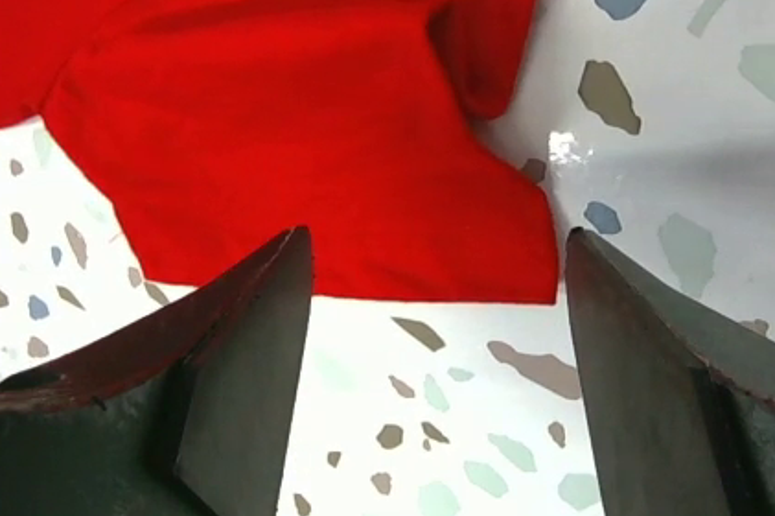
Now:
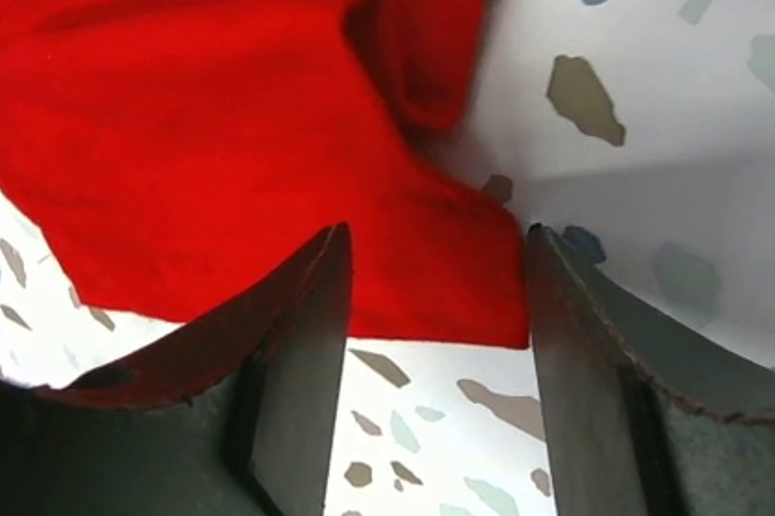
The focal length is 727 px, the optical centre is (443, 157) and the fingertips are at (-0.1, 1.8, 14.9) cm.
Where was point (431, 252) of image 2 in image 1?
[475, 222]
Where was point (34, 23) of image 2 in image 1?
[133, 25]
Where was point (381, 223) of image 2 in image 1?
[433, 200]
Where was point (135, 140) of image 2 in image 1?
[217, 128]
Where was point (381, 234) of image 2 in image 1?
[431, 209]
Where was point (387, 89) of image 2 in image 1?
[451, 81]
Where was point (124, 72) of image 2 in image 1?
[218, 68]
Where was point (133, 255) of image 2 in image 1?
[200, 232]
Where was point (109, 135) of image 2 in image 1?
[193, 124]
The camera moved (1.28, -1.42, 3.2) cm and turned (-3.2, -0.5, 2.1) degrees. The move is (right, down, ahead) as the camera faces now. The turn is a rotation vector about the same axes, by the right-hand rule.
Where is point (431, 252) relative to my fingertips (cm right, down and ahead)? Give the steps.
Same point in image 1: (475, 222)
Lens distortion: small
Corrected for the turn = (475, 222) rotated by (3.2, 0.5, -2.1) degrees = (483, 180)
Parallax in y = 180 - 252 = -72 px
Pixels from centre = 180 - 157 = 23 px
Depth = (focal length * move down - pixels from centre * move ahead) / parallax = (727 * (-1.42) - 23 * 3.2) / (-72) = (-1032.34 - 73.6) / (-72) = -1105.94 / (-72) = 15.4 cm
Right of the camera = (x - centre x) * depth / focal length = (431 - 443) * 15.4 / 727 = -0.3 cm
Down from the camera = (y - centre y) * depth / focal length = (252 - 157) * 15.4 / 727 = 2.0 cm
Offset = (right, down, depth) - fingertips = (-0.3, 2.0, 15.4) - (-0.1, 1.8, 14.9) = (-0.2, 0.2, 0.5) cm
If I closed now, would that point be between the fingertips? yes
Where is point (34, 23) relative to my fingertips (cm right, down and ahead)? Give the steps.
Same point in image 1: (133, 25)
Lens distortion: small
Corrected for the turn = (133, 25) rotated by (3.2, 0.5, -2.1) degrees = (132, -5)
Parallax in x = 132 - 34 = 98 px
Pixels from centre = 132 - 443 = -311 px
Depth = (focal length * move right - pixels from centre * move ahead) / parallax = (727 * 1.28 - (-311) * 3.2) / 98 = (930.56 - (-995.2)) / 98 = 1925.76 / 98 = 19.7 cm
Right of the camera = (x - centre x) * depth / focal length = (34 - 443) * 19.7 / 727 = -11.1 cm
Down from the camera = (y - centre y) * depth / focal length = (23 - 157) * 19.7 / 727 = -3.6 cm
Offset = (right, down, depth) - fingertips = (-11.1, -3.6, 19.7) - (-0.1, 1.8, 14.9) = (-11.0, -5.4, 4.8) cm
If I closed now, would that point be between the fingertips? no
